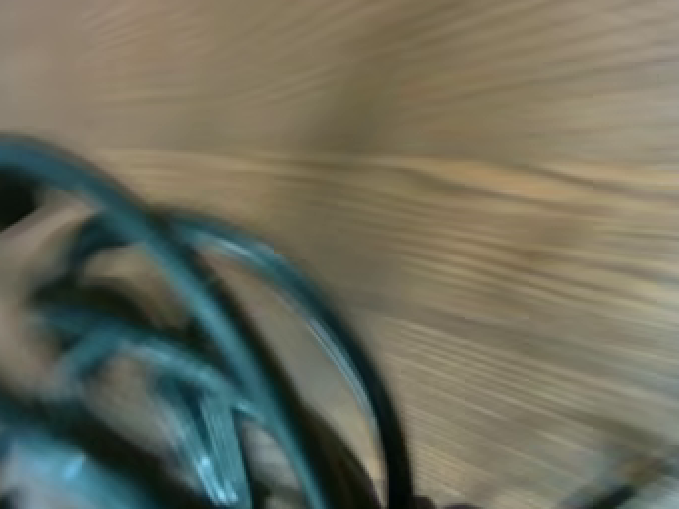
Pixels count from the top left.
depth of the spot at x=462, y=232
Give it in centimetres. A rough figure will do. Digits only.
30

Between the spot at x=538, y=102 and the spot at x=654, y=464, what's the distance (centimetres)? A rough figure will do. Digits only.
15

Which object lies further away from the lens, the spot at x=658, y=32 or the spot at x=538, y=102?
spot at x=538, y=102

Guess how far the spot at x=654, y=464 is from the lens. Give it in centimetres. A rough figure will do. Digits only.
24

